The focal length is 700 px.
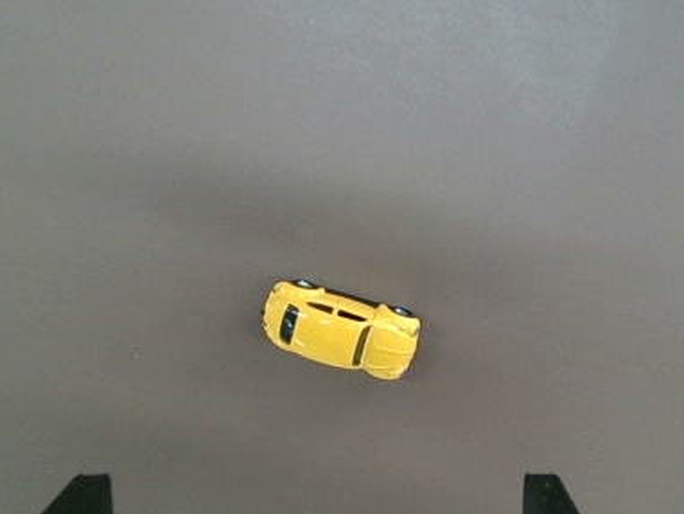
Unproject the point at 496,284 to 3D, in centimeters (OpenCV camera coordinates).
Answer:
(10.6, 1.9, 47.7)

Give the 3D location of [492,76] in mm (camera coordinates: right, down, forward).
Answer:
(98, -118, 446)

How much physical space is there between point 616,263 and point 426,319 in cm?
13.5

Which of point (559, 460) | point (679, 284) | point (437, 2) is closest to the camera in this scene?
point (437, 2)

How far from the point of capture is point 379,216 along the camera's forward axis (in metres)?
0.472

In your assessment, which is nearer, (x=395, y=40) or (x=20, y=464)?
(x=395, y=40)

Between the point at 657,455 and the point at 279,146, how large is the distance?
0.345 m

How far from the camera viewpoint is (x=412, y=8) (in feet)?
1.444

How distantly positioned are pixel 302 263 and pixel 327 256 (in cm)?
1.8

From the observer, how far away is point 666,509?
0.503 metres

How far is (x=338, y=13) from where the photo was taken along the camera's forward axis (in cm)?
44.4

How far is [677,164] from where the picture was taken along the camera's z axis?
17.69 inches

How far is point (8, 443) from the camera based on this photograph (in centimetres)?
52.9

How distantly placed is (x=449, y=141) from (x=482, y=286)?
0.102m

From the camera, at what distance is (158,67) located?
46.0cm

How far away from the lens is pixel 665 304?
18.53 inches

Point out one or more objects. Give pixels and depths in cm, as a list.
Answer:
- car (343,329): 45.5 cm

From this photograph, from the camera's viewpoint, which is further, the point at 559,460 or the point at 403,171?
the point at 559,460
